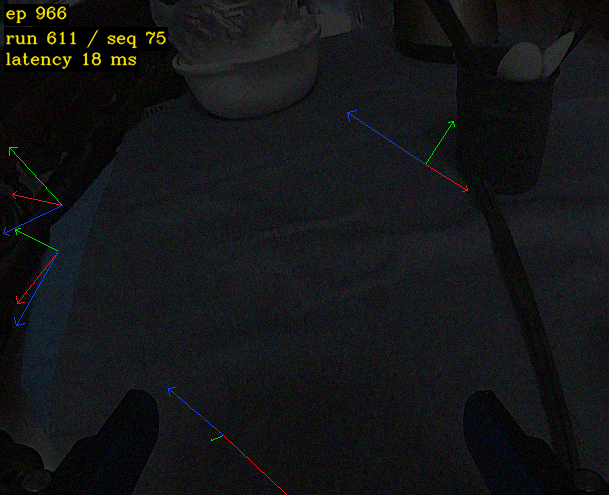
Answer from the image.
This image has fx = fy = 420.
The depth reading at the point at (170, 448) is 20.1 cm.
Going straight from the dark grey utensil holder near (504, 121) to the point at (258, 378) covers 23.3 cm.
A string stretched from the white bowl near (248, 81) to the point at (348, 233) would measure 22.6 cm.
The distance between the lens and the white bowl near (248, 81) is 41.6 cm.
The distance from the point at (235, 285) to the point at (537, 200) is 23.7 cm.
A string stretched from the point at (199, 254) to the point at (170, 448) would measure 15.0 cm.
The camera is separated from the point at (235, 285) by 27.9 cm.
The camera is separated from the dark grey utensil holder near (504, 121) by 25.5 cm.
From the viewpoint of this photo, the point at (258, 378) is 22.5 cm away.
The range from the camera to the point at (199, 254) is 30.8 cm.
